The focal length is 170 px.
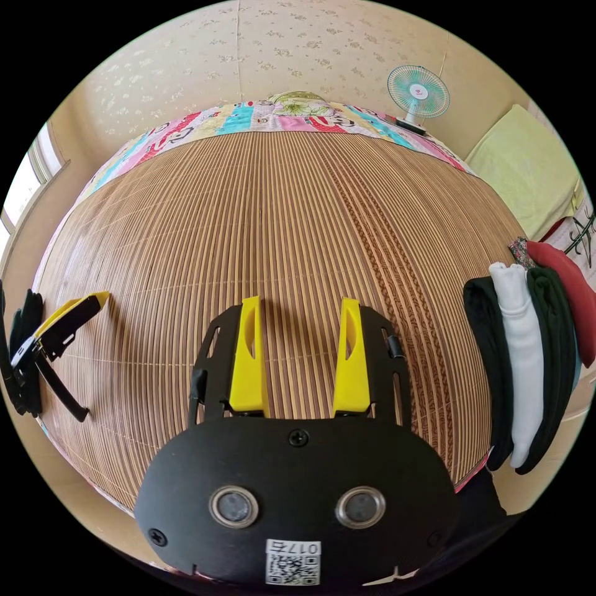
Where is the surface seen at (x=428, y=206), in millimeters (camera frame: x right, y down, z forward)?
(233, -176, 232)

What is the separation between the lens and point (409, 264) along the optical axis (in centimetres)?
18.0

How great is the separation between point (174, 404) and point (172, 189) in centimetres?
32.9

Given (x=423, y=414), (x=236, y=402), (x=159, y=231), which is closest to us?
(x=236, y=402)

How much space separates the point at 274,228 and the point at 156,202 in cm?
23.4

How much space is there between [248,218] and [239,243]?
0.130ft

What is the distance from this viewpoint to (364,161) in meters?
0.269

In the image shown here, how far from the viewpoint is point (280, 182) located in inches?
8.88

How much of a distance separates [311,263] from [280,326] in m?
0.072

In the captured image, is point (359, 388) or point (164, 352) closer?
point (359, 388)

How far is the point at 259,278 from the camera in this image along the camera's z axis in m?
0.165

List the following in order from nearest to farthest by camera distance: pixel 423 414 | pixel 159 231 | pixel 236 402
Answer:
pixel 236 402 < pixel 423 414 < pixel 159 231

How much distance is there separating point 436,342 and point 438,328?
0.056 feet

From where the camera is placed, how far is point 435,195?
0.822ft

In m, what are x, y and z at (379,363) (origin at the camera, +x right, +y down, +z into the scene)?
(0.038, 0.028, 0.075)

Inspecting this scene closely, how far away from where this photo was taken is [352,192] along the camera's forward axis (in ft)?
0.731

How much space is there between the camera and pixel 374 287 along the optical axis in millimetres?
166

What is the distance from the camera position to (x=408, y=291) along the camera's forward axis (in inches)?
6.55

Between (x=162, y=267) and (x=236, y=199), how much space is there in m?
0.131

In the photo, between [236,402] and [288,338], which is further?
[288,338]

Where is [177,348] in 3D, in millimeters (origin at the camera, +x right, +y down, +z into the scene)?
(-112, 40, 136)

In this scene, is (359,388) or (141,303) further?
(141,303)

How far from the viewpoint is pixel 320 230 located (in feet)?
0.622
